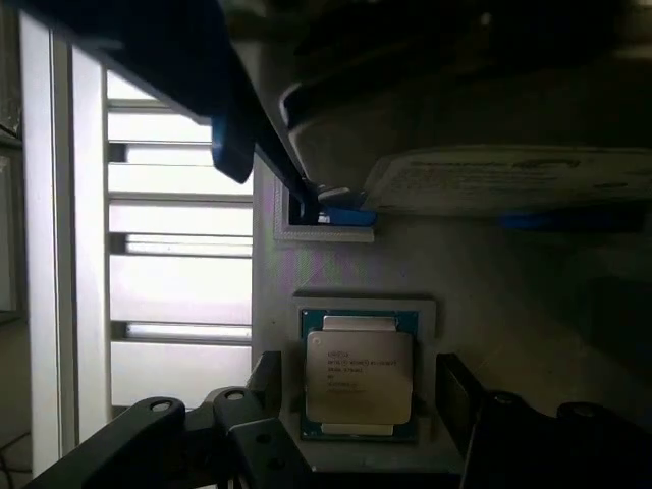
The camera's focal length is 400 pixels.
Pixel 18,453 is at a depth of 106 cm.
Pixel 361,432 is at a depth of 16 cm.
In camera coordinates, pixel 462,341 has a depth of 17 cm.
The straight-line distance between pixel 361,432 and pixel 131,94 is 17 cm.
